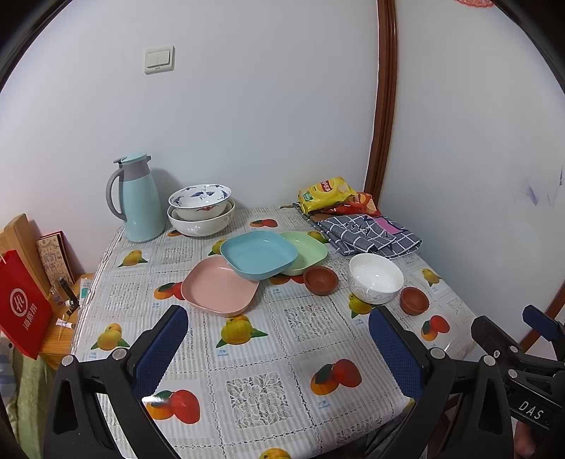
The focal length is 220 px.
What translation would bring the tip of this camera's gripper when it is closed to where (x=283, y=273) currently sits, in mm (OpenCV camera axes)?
(9, 25, 331)

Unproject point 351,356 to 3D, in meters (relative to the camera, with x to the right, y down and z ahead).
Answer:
(0.118, 0.180, 0.307)

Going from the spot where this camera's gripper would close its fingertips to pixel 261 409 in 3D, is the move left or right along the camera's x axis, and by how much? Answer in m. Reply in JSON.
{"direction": "left", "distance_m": 0.023}

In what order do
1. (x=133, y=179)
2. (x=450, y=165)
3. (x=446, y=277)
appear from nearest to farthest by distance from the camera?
(x=133, y=179), (x=450, y=165), (x=446, y=277)

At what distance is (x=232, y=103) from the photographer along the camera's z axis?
1.781 feet

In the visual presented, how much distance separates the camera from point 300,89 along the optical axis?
57.6cm

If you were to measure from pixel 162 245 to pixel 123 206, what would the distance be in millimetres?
157

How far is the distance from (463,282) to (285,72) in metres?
0.872

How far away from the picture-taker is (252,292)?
0.396 meters

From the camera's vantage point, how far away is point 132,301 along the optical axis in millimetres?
359

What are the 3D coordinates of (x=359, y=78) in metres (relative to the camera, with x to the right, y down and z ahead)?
(0.304, -0.630, 0.593)

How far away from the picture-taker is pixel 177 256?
0.489m

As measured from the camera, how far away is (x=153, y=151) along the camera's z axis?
53.6 centimetres

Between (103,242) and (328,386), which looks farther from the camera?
(103,242)

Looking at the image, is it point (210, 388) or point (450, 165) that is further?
point (450, 165)

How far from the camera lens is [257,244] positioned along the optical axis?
48.8cm

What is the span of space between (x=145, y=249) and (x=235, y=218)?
0.958ft

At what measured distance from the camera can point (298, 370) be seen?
0.287 metres

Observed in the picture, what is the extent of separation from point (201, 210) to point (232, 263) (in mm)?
173

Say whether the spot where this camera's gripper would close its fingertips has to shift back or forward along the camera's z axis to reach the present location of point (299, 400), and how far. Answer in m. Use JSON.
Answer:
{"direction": "forward", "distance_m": 0.116}

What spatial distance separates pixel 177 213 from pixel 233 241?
203mm

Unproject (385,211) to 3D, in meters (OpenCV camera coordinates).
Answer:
(0.449, -0.145, 0.828)

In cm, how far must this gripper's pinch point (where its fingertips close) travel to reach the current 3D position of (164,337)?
7.1

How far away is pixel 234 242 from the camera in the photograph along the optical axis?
0.470 metres

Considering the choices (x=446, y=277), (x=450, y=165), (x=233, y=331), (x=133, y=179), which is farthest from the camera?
(x=446, y=277)

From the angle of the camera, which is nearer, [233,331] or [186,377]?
[186,377]

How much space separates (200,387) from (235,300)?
0.582ft
